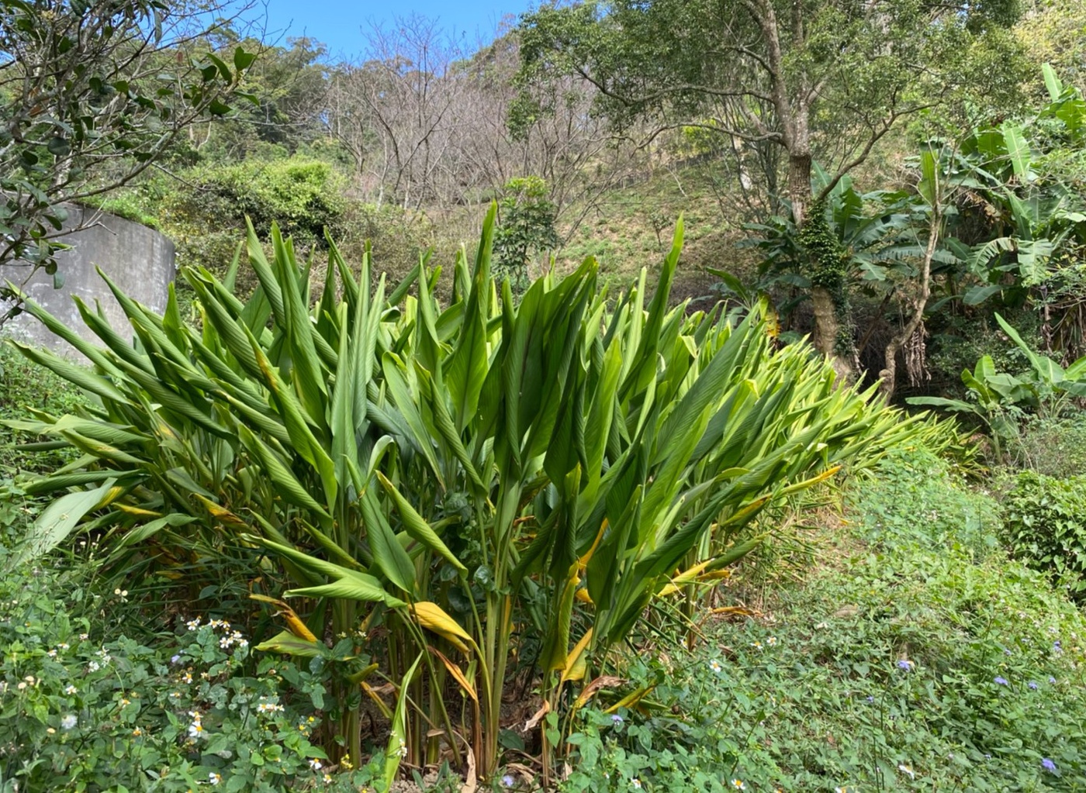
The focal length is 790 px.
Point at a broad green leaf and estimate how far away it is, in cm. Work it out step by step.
Location: (60, 521)
Opposite edges: (13, 560), (113, 478)
Size in pixels = √((113 - 13)² + (560 - 478)²) = 129 px
True size ≈ 37.6 cm
Depth = focal length × true size / size in pixels = 790 × 37.6 / 129 = 230.3 cm
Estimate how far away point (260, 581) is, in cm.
243.4
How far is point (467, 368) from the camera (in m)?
2.205
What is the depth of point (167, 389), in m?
2.304
